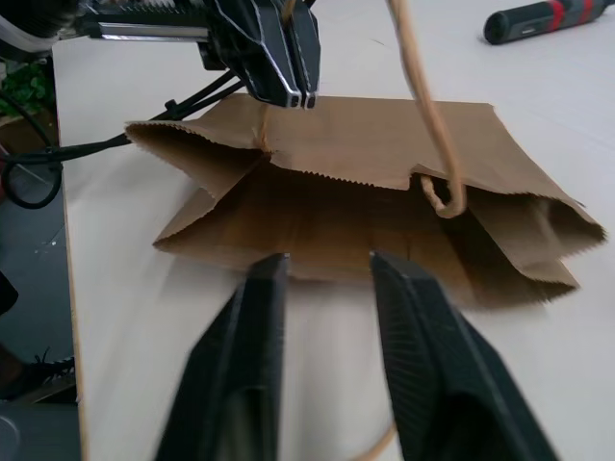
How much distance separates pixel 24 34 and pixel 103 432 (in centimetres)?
22.1

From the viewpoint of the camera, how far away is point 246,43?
0.119 m

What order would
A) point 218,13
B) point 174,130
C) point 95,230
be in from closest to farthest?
point 218,13 < point 174,130 < point 95,230

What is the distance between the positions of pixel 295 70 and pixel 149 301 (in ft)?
0.461

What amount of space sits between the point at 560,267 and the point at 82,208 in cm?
28.2

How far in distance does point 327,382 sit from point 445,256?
0.086 metres

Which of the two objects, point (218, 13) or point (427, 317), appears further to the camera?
point (218, 13)

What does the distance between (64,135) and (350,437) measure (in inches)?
12.51

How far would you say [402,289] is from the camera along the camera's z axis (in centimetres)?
7.4

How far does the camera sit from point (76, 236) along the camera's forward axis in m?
0.239

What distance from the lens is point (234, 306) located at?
7.8 centimetres

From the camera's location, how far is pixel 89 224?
0.245m

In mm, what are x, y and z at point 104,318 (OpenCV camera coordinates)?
(-105, 45, 194)

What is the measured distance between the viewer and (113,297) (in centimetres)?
20.2

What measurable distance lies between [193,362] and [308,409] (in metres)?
0.097

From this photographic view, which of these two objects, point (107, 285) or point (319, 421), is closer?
point (319, 421)

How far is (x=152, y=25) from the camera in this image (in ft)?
0.547

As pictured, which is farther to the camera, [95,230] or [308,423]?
[95,230]

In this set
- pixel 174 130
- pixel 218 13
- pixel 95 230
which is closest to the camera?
pixel 218 13

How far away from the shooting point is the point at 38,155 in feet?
0.799

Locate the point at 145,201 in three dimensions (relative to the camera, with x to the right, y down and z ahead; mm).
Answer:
(-109, -19, 253)

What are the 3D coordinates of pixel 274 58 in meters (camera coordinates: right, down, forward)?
(-0.010, -0.053, 0.116)

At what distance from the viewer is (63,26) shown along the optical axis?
220 mm
